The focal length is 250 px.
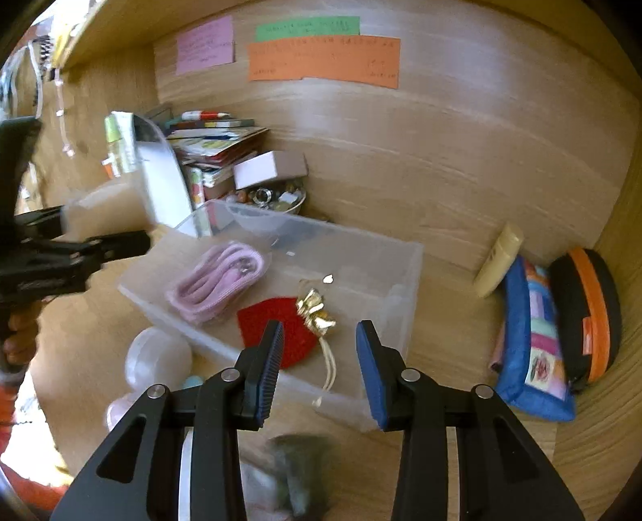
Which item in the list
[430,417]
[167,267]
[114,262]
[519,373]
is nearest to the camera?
[430,417]

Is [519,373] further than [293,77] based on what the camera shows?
No

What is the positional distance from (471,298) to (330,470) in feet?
0.836

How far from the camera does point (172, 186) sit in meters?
0.302

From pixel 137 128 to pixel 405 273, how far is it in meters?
0.369

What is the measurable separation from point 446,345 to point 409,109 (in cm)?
26.1

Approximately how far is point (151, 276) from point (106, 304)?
0.128 meters

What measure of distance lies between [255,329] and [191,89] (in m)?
0.417

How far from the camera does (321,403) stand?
0.161 metres

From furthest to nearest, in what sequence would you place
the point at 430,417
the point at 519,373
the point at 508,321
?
the point at 508,321
the point at 519,373
the point at 430,417

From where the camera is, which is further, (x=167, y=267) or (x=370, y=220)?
(x=370, y=220)

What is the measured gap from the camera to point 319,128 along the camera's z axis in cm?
29.6

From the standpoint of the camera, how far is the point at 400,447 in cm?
15.8

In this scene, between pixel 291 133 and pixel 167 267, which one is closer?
pixel 167 267

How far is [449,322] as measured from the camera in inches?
9.92

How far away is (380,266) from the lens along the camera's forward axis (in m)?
0.253

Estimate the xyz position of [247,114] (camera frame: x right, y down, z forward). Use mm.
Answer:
(-111, -223, 322)

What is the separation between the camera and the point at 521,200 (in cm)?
22.2

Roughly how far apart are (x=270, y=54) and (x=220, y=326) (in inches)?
13.62

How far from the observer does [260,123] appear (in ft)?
1.063

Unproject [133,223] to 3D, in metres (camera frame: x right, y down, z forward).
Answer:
(-0.131, -0.027, 0.139)

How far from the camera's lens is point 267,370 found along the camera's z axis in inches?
3.16

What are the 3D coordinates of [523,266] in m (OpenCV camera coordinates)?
(0.240, 0.005, 0.225)
